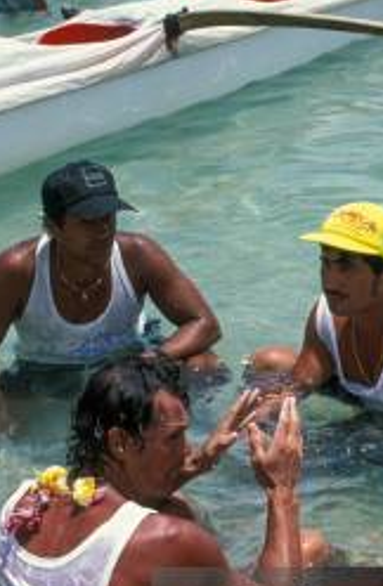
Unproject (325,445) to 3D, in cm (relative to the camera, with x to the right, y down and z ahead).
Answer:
(51, 59, 469)

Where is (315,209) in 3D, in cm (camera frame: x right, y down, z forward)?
(76, -51, 762)

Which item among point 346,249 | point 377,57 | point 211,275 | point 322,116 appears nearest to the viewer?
point 346,249

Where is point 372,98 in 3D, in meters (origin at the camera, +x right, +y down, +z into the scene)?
(1.46, -1.57, 10.03)

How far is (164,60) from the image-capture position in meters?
9.03

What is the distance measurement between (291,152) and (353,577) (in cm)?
643

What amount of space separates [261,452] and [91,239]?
5.13ft

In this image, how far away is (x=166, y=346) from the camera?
16.2 feet

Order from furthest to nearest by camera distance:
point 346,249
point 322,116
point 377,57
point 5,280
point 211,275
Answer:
point 377,57, point 322,116, point 211,275, point 5,280, point 346,249

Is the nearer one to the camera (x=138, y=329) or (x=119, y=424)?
(x=119, y=424)

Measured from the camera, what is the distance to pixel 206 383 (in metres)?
5.18

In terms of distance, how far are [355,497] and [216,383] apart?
3.13ft

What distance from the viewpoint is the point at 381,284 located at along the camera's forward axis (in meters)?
4.12

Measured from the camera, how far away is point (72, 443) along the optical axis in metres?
3.25

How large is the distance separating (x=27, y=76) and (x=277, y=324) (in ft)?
9.32

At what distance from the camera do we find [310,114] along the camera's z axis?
962 centimetres

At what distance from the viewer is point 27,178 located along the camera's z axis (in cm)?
822

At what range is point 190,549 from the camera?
288 cm

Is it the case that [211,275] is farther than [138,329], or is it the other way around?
[211,275]

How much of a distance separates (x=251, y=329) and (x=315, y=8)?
190 inches

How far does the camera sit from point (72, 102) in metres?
8.39

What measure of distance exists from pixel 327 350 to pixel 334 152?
4338 millimetres

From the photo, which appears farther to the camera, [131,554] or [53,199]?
[53,199]
